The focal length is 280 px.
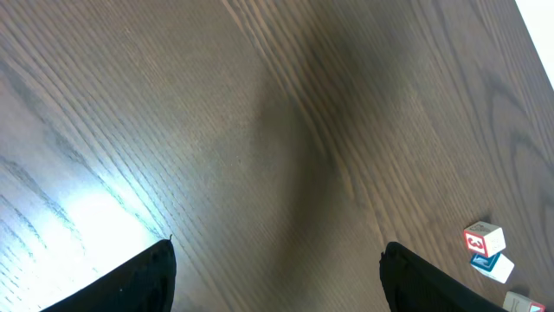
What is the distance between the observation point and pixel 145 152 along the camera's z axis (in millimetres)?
264

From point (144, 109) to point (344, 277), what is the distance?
28.3 cm

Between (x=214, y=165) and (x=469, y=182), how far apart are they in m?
0.34

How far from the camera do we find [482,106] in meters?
0.38

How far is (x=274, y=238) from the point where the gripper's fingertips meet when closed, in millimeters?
215

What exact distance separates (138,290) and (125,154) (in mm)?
219

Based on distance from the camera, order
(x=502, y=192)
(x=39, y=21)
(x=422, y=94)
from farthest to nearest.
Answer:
(x=502, y=192) → (x=422, y=94) → (x=39, y=21)

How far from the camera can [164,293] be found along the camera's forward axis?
0.290 ft

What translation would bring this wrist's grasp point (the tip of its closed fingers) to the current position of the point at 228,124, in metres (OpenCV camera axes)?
(-0.051, -0.066, 0.189)

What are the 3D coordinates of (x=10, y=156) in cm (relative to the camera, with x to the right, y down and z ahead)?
(-22.8, 0.0, 23.6)

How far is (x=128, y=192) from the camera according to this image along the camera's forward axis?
262 millimetres

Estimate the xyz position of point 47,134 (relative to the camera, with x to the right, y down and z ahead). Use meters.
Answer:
(-0.202, -0.019, 0.242)

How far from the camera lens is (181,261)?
27.7 cm

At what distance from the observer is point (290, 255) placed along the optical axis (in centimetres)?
30.9

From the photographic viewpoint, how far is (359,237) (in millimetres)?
332

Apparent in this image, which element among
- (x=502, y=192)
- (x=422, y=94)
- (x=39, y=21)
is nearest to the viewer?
(x=39, y=21)

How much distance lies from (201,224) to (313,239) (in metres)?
0.12

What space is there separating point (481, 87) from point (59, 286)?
529 millimetres

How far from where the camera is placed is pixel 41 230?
24.4cm

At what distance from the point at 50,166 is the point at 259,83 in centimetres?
20.4

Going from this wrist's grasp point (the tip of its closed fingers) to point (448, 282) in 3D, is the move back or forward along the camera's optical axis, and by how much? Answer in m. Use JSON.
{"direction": "back", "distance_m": 0.030}

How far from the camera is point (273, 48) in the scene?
294 millimetres

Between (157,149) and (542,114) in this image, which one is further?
(542,114)

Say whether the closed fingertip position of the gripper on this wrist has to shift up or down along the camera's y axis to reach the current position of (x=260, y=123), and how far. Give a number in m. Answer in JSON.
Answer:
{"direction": "up", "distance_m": 0.068}

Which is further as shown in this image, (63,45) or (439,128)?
(439,128)

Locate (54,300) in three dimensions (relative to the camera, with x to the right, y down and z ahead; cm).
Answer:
(-20.2, 12.9, 24.9)
